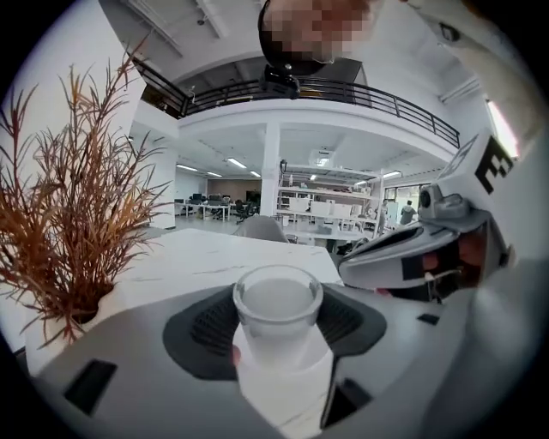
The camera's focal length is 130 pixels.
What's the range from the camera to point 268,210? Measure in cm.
230.3 centimetres
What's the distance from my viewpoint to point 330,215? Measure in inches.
88.2 inches
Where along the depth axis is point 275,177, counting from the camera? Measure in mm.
2210 millimetres
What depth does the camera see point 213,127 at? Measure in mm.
2257 millimetres
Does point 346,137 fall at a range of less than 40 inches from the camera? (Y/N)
N
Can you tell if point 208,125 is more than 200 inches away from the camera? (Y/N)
N
